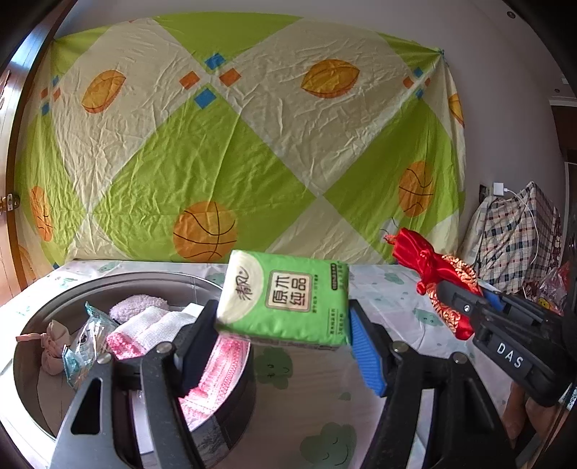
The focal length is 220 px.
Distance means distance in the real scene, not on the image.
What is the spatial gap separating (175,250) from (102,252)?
22.6 centimetres

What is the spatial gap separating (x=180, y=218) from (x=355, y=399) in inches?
17.64

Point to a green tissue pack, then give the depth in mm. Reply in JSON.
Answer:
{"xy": [289, 296], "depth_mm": 107}

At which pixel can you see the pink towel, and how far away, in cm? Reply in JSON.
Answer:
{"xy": [144, 336], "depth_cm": 15.3}

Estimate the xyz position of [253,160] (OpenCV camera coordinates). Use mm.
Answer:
(-58, -176, 424)

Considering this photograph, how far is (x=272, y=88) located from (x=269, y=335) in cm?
47.3

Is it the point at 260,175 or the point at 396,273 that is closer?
the point at 260,175

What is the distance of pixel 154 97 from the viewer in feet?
1.118

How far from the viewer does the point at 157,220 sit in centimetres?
42.9

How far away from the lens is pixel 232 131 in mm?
398

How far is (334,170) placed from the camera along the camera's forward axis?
0.460 meters

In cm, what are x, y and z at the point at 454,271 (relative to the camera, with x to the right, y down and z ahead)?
(14.2, 2.0, 14.0)

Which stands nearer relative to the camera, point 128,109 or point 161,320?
point 161,320

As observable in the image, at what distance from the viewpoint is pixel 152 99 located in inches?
13.40

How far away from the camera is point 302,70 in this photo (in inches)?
14.84

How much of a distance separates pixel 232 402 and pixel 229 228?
1.274 feet

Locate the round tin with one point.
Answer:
(43,310)

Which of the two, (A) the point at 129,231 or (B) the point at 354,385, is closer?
(B) the point at 354,385

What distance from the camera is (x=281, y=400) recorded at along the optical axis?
17.3 cm

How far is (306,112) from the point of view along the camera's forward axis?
1.342ft
